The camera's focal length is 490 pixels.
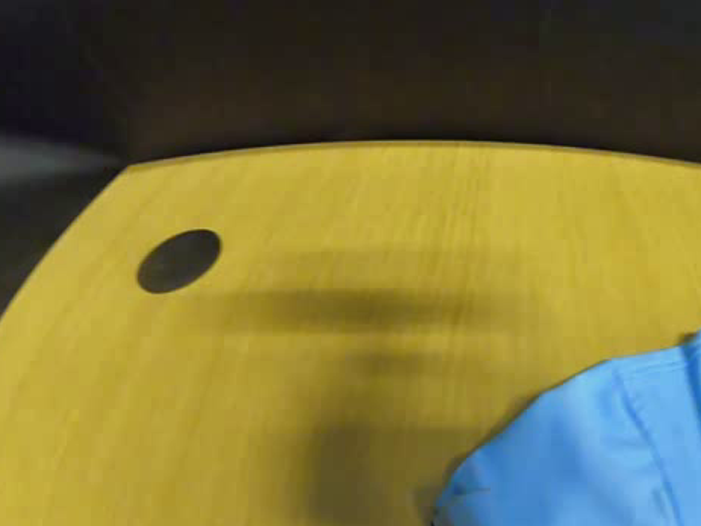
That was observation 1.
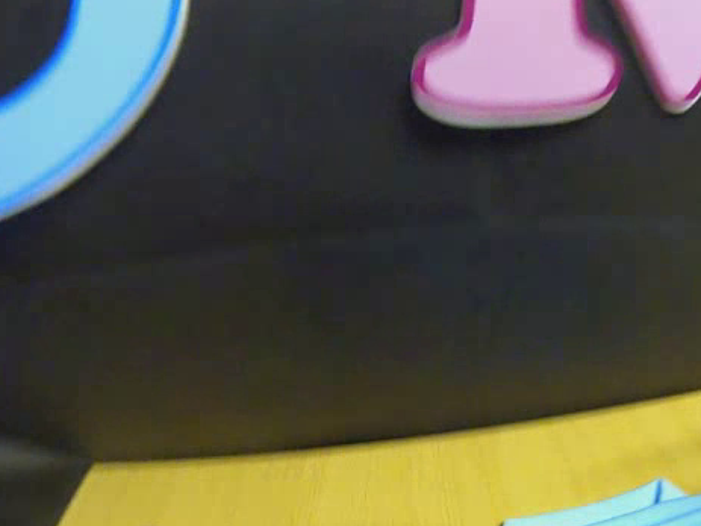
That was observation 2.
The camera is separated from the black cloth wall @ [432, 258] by 296 millimetres.
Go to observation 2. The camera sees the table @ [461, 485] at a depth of 367 millimetres.
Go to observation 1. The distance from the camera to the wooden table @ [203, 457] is 172 millimetres.
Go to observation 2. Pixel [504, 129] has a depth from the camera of 243 millimetres.
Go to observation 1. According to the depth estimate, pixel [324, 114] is 313 millimetres from the camera.
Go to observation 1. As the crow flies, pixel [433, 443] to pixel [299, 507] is 56 millimetres.
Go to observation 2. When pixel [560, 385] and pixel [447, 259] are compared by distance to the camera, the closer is pixel [447, 259].
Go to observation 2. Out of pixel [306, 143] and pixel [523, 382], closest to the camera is pixel [306, 143].
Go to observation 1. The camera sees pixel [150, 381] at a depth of 210 millimetres.
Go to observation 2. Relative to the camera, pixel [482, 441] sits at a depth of 416 millimetres.
